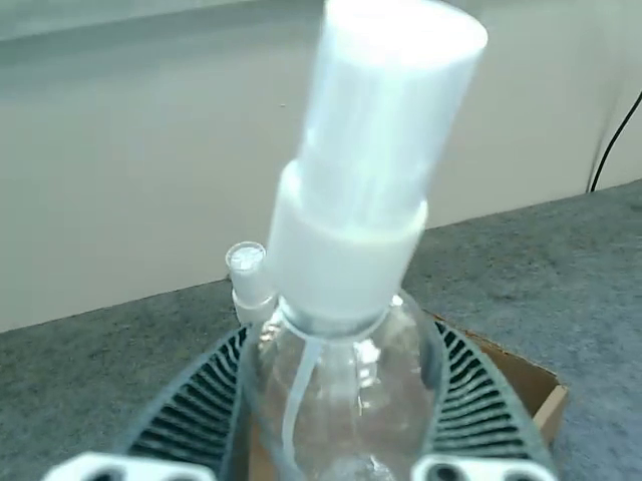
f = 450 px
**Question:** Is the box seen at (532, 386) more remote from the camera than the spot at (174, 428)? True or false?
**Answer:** true

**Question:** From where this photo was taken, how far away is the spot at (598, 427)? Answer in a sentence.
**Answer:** The spot at (598, 427) has a depth from the camera of 256mm.

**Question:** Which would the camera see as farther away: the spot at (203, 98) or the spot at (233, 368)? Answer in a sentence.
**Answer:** Comparing how far the spot at (203, 98) and the spot at (233, 368) are from the camera, the farther is the spot at (203, 98).

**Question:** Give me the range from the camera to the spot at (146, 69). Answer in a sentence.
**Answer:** From where the picture was taken, the spot at (146, 69) is about 337mm away.

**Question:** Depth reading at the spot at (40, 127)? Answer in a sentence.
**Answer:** From the viewpoint of this photo, the spot at (40, 127) is 343mm away.

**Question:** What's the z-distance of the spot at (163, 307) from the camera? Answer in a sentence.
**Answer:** The camera's distance to the spot at (163, 307) comes out to 410mm.

